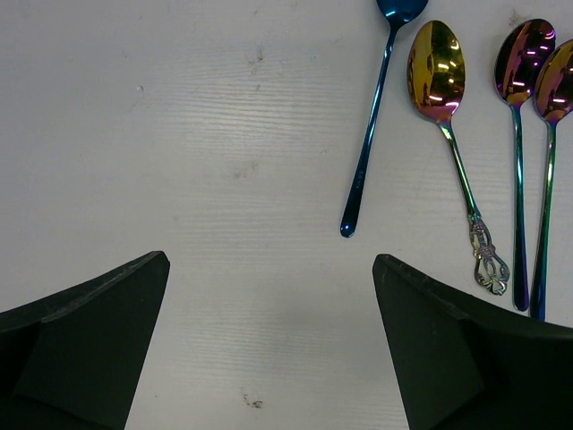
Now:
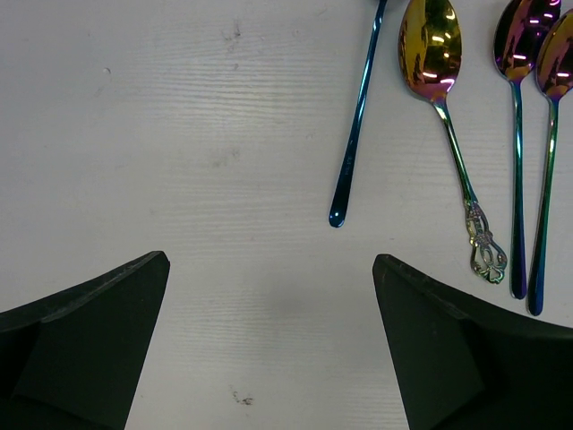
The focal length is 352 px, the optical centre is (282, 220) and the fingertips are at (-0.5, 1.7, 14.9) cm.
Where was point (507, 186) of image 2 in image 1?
[508, 202]
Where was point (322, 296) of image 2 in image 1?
[332, 302]
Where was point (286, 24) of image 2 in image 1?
[304, 50]
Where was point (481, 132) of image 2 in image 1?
[483, 151]
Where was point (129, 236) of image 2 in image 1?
[151, 241]
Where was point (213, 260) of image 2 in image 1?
[230, 265]
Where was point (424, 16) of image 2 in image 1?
[430, 46]
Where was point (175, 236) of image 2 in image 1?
[194, 242]
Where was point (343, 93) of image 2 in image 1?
[355, 113]
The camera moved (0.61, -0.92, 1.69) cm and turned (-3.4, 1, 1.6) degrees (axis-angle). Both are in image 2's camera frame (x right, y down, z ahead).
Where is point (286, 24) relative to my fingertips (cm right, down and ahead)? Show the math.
In image 1: (304, 50)
Lens distortion: small
With the camera's turn undone = (304, 50) rotated by (3.4, -1, -1.6) degrees = (293, 23)
Disparity in x = 293 − 286 = 7 px, too small to triangulate
Depth by eye ≈ 23.9 cm
Right of the camera ≈ 0.2 cm
Down from the camera ≈ -13.5 cm
From the fingertips = (right, down, depth) − fingertips = (0.2, -13.5, 23.9) − (-0.5, 1.7, 14.9) = (0.7, -15.2, 9.0) cm
Between the fingers? no
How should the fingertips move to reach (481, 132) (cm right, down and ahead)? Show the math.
In image 1: (483, 151)
Lens distortion: small
With the camera's turn undone = (483, 151) rotated by (3.4, -1, -1.6) degrees = (475, 124)
Disparity in y = 124 − 132 = -8 px, too small to triangulate
Depth by eye ≈ 24.3 cm
Right of the camera ≈ 13.9 cm
Down from the camera ≈ -6.2 cm
From the fingertips = (right, down, depth) − fingertips = (13.9, -6.2, 24.3) − (-0.5, 1.7, 14.9) = (14.4, -7.9, 9.4) cm
Between the fingers? no
